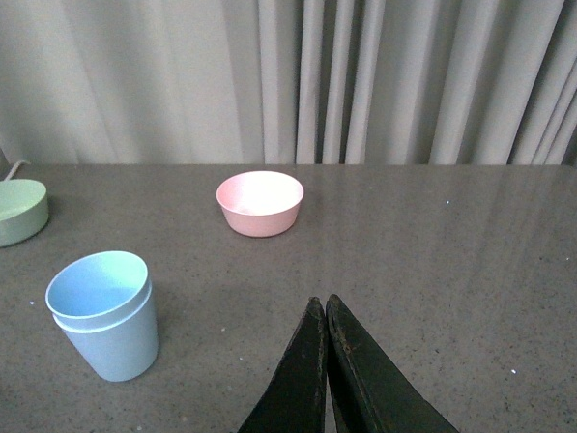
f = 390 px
farther of the spot at x=12, y=251 and the spot at x=489, y=81:
The spot at x=489, y=81.
the spot at x=460, y=272 z-depth:
45.9 centimeters.
the spot at x=126, y=248 camera distance:
50.2 centimeters.
direct distance the spot at x=159, y=38–the spot at x=489, y=81:
54.3 centimeters.
